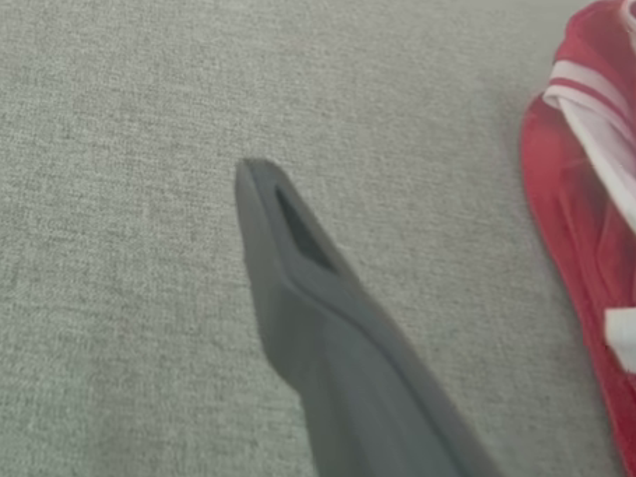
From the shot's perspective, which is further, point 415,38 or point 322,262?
point 415,38

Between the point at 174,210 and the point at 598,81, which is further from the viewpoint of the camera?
the point at 598,81

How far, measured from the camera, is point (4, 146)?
0.186 meters

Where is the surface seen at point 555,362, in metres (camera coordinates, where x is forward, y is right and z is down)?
(0.220, 0.062, 0.033)

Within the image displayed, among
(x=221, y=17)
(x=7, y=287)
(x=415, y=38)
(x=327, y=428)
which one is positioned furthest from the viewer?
(x=415, y=38)

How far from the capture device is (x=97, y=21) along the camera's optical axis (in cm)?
24.0

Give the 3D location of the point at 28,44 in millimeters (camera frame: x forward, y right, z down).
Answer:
(217, -98, -68)

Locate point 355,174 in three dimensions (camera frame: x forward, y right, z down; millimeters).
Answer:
(236, 12, -21)

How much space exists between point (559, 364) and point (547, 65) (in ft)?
0.559

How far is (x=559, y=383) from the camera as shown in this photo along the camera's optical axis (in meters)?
0.216

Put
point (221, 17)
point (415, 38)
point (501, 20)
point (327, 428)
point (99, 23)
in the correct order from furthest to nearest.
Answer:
point (501, 20) > point (415, 38) > point (221, 17) > point (99, 23) > point (327, 428)

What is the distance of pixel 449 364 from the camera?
20.4cm

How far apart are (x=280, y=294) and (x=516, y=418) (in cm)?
13.3

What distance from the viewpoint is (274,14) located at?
289 mm

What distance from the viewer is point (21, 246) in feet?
0.557

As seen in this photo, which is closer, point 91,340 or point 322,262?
point 322,262

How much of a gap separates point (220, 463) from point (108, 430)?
27mm

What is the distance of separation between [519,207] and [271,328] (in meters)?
0.181

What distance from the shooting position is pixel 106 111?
211mm

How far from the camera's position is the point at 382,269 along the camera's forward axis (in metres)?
0.215

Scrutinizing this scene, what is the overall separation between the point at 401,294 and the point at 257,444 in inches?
2.57

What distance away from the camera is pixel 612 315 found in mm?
214
